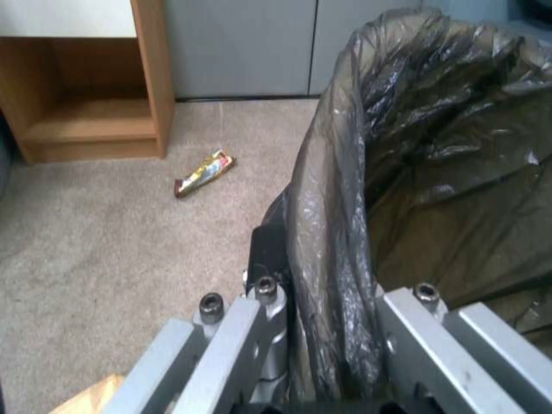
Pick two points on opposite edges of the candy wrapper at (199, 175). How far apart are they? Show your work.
Physical span ≈ 18.7 cm
Opposite edges: (175, 194), (228, 155)
Span in the image = √((228 − 175)² + (194 − 155)²) = 66 px
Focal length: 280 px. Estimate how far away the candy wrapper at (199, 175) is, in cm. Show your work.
Distance from the camera = focal length × physical span ÷ span in the image = 280 × 18.7 ÷ 66 = 79.3 cm
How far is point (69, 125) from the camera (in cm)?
86.1
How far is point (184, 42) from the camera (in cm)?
102.4
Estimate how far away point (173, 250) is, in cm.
68.4
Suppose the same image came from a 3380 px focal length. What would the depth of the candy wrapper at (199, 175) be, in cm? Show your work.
Distance from the camera = focal length × physical span ÷ span in the image = 3380 × 18.7 ÷ 66 = 957.7 cm
